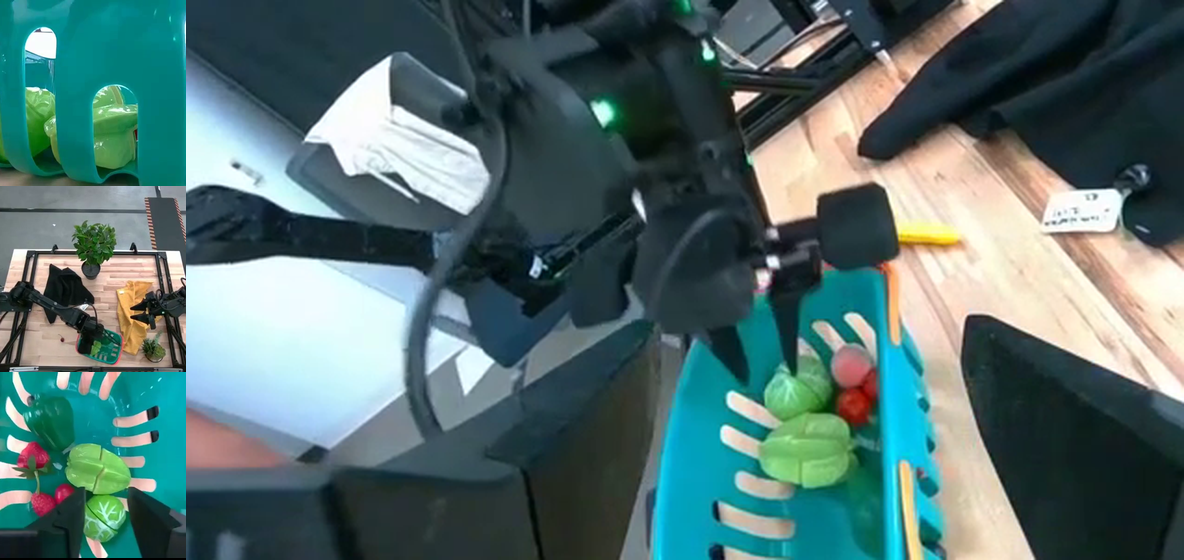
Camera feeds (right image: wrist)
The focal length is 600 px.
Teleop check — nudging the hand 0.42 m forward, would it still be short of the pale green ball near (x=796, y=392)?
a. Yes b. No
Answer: b
